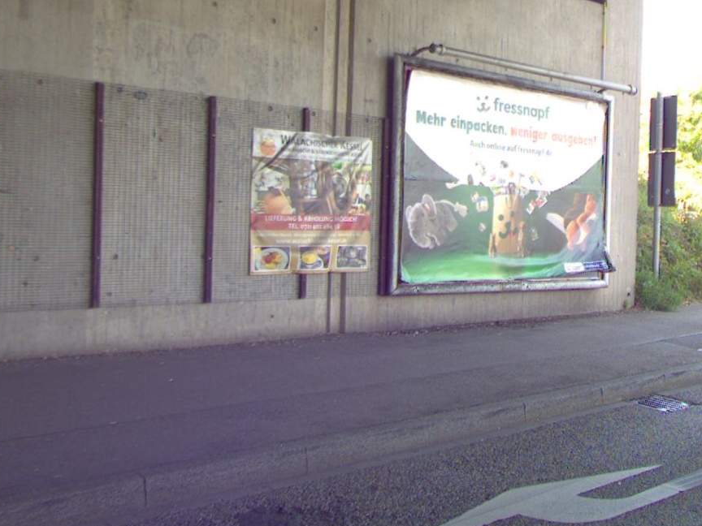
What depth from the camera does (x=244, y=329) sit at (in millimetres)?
8655

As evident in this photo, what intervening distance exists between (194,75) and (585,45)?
5.80 meters

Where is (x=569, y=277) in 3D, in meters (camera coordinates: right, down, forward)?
(3.07, 0.20, 11.01)

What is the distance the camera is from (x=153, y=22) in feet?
26.2

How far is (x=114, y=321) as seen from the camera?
798 cm

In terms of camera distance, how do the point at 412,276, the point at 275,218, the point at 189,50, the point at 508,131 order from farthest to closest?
the point at 508,131 → the point at 412,276 → the point at 275,218 → the point at 189,50

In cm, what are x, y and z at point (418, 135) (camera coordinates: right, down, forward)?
(82, -146, 957)

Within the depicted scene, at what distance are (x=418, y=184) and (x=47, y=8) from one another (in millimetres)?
4214

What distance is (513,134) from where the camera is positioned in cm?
1036

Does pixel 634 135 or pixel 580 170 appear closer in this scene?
pixel 580 170

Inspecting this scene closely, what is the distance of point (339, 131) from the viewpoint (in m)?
9.15

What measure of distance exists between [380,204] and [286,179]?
1.25m

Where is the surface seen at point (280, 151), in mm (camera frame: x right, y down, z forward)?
(-719, -1144, 8726)

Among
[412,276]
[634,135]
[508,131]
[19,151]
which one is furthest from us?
[634,135]

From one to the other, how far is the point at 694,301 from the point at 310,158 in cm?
738

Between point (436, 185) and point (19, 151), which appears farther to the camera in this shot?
point (436, 185)

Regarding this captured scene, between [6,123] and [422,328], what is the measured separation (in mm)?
4742

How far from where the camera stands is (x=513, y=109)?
1032 centimetres

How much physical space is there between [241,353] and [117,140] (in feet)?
7.34

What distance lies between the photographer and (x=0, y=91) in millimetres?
7368

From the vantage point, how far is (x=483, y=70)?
9.96 m

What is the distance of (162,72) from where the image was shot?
806 centimetres

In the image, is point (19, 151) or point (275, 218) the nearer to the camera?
point (19, 151)
